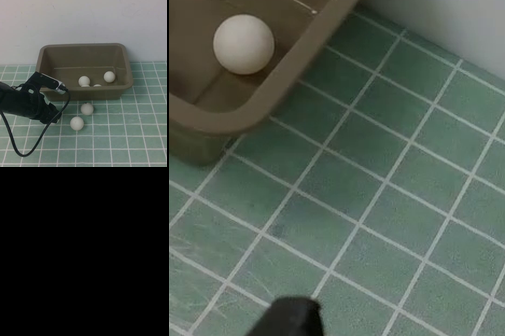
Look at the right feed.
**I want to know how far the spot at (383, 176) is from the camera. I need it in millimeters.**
about 651mm

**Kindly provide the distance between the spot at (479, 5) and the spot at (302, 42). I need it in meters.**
about 0.168m

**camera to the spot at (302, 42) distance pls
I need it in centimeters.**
about 57.5cm

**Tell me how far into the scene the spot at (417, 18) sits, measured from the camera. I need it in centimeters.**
about 72.1cm

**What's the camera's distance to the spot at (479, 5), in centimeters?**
about 68.3cm

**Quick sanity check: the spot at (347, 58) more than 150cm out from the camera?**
no

